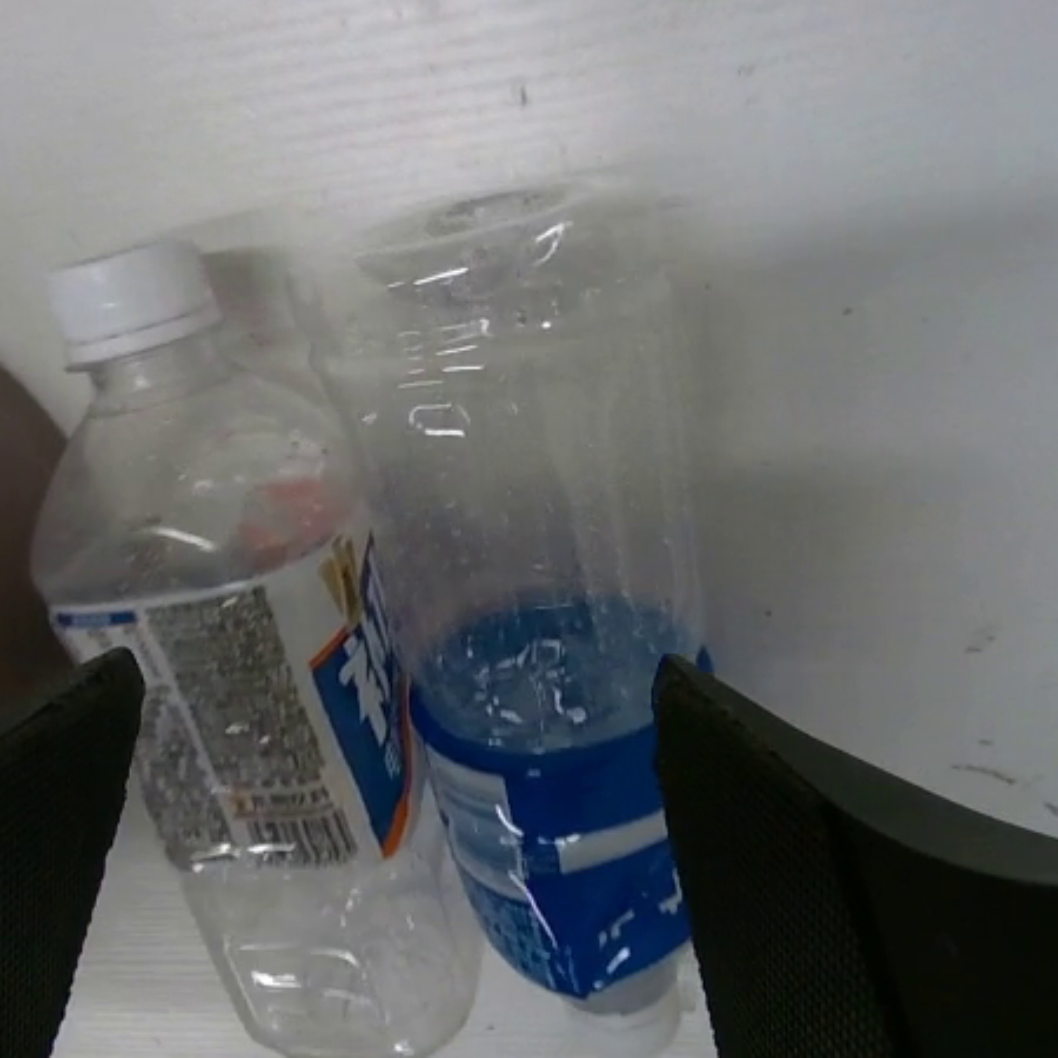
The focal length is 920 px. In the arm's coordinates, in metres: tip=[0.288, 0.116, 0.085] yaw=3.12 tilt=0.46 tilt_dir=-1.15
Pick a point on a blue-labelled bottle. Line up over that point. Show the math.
Blue-labelled bottle: at (497, 335)
Spot straight below the gripper: (474, 500)
Gap right in the picture ≈ 0.004 m
Gap up in the picture ≈ 0.038 m
Picture right, in the arm's axes = (cos(yaw), sin(yaw)) = (cos(3.12), sin(3.12)) = (-1.000, 0.022)
Picture up, in the arm's axes = (-sin(yaw), cos(yaw)) = (-0.022, -1.000)
Move = gap right · picture right + gap up · picture up = 0.004 · (-1.000, 0.022) + 0.038 · (-0.022, -1.000) = (-0.005, -0.038) m
Target = tip + move = (0.288, 0.116) + (-0.005, -0.038) = (0.283, 0.078) m
Length of the move = √((-0.005)² + (-0.038)²) = 0.038 m
Lined up to begin with (within 0.02 m)? 0.038 ≥ 0.02, so no
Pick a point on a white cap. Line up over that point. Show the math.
White cap: at (137, 299)
Spot straight below the gripper: (474, 500)
Gap right in the picture ≈ -0.056 m
Gap up in the picture ≈ 0.051 m
Picture right, in the arm's axes = (cos(yaw), sin(yaw)) = (cos(3.12), sin(3.12)) = (-1.000, 0.022)
Picture up, in the arm's axes = (-sin(yaw), cos(yaw)) = (-0.022, -1.000)
Move = gap right · picture right + gap up · picture up = -0.056 · (-1.000, 0.022) + 0.051 · (-0.022, -1.000) = (0.055, -0.052) m
Target = tip + move = (0.288, 0.116) + (0.055, -0.052) = (0.343, 0.064) m
Length of the move = √(0.055² + (-0.052)²) = 0.076 m
Lined up to begin with (within 0.02 m)? 0.076 ≥ 0.02, so no
